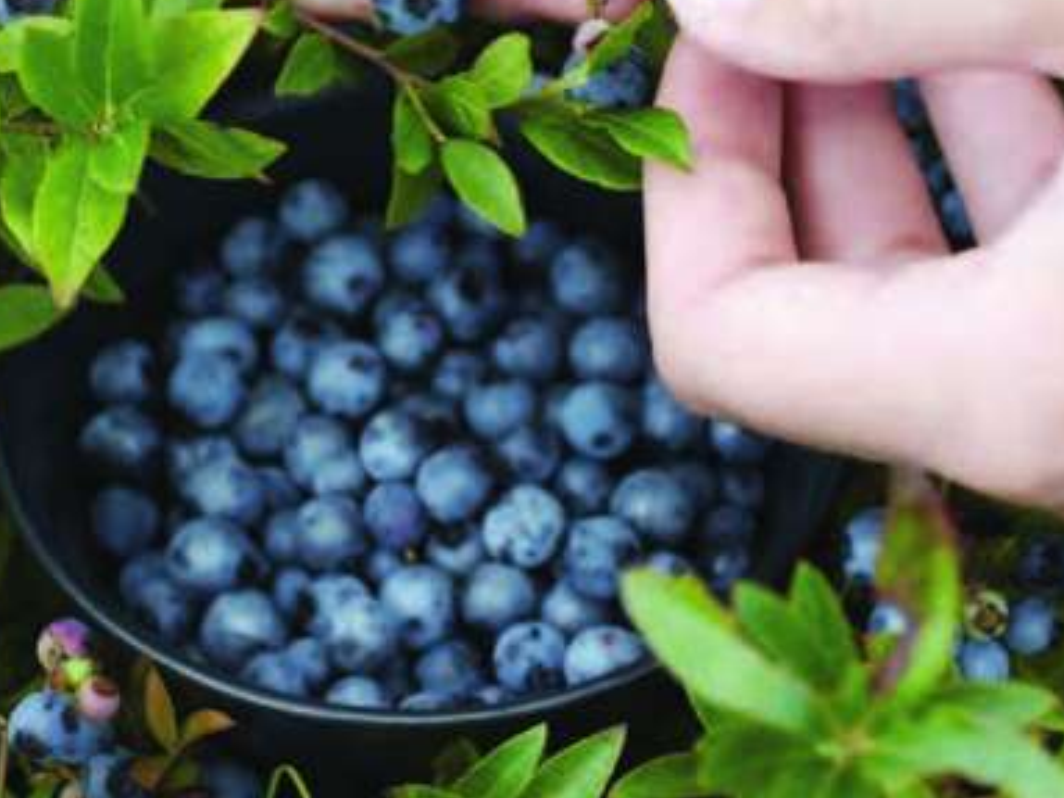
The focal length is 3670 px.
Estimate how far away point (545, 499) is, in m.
0.610
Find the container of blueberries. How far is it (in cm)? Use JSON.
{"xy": [381, 460], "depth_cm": 61.7}
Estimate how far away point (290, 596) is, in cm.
61.2
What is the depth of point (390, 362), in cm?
63.3
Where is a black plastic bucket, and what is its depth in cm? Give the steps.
Location: (90, 576)
Edge pixels: (81, 310), (682, 718)
Size in the image = √((682 - 81)² + (718 - 310)²) = 726 px
Physical size ≈ 11.9 cm
Depth = focal length · physical size / size in the image = 3670 · 11.9 / 726 = 60.2 cm
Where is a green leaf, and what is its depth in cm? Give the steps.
Location: (715, 654)
Edge pixels: (623, 579), (812, 735)
Size in the image = √((812 - 623)² + (735 - 579)²) = 245 px
Physical size ≈ 2.9 cm
Depth = focal length · physical size / size in the image = 3670 · 2.9 / 245 = 43.4 cm
